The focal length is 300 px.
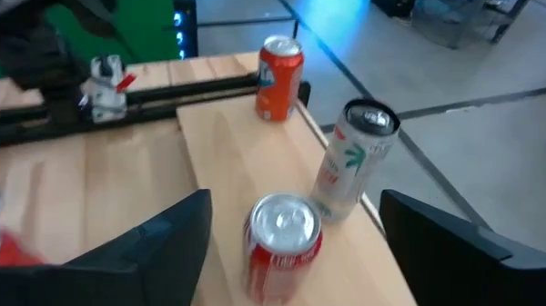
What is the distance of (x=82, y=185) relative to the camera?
42.2 cm

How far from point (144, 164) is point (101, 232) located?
118 mm

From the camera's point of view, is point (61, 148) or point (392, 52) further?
point (392, 52)

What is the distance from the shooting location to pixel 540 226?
4.743 ft

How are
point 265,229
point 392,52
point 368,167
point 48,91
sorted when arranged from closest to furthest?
point 265,229 < point 368,167 < point 48,91 < point 392,52

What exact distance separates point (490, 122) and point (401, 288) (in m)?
2.162

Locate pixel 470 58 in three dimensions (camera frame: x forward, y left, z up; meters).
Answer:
(2.578, -1.752, 0.837)

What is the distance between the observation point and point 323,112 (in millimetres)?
1894

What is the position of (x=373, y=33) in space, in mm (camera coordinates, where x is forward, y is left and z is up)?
(2740, -938, 1119)

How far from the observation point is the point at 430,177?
1598 millimetres

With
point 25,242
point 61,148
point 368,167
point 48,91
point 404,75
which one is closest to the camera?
point 368,167

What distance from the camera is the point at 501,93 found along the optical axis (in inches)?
88.03

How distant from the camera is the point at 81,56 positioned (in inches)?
16.87

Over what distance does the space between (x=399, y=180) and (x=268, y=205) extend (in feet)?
4.899

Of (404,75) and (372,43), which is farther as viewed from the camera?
(372,43)

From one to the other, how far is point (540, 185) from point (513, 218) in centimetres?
36.3

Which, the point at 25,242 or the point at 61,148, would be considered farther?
the point at 61,148

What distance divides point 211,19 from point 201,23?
11.5 centimetres

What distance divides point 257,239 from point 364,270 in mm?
176

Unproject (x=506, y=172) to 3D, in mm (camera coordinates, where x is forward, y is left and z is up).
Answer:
(1673, -1344, -116)

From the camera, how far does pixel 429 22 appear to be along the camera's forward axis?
292.2cm

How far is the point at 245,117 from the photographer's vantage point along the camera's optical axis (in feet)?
1.593

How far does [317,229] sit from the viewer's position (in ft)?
0.755
